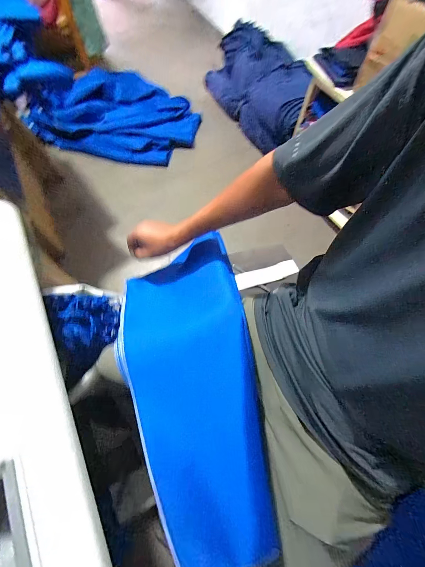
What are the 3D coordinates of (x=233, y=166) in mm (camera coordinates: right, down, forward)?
(147, -802, 1777)

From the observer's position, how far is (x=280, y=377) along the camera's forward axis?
463mm

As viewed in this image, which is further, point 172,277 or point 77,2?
point 77,2

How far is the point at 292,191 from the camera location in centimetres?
38.0

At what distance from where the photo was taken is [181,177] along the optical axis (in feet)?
5.210

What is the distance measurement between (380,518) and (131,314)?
55.2 cm

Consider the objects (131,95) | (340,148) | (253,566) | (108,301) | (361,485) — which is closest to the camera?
(340,148)

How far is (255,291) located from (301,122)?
1010 mm

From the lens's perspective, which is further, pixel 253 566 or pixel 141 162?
pixel 141 162

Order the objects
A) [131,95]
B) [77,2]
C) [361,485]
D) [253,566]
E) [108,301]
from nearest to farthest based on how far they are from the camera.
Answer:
[253,566], [361,485], [108,301], [77,2], [131,95]

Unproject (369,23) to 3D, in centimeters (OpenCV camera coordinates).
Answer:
(57.0, -94.4, 93.8)

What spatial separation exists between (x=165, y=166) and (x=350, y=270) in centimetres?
140.9

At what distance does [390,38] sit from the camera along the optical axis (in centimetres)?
75.0

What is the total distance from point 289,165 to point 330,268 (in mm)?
161

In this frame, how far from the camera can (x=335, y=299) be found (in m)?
0.363

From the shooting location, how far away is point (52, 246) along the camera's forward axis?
1.123 metres

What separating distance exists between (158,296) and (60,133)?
1.386 m

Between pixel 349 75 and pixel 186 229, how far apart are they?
857 mm

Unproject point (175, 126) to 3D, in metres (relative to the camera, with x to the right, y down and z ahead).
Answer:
(-0.214, -0.915, 1.508)

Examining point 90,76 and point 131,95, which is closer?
point 90,76

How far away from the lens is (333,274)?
38.0 centimetres

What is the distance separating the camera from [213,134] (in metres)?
1.694

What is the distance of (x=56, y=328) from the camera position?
0.523 meters
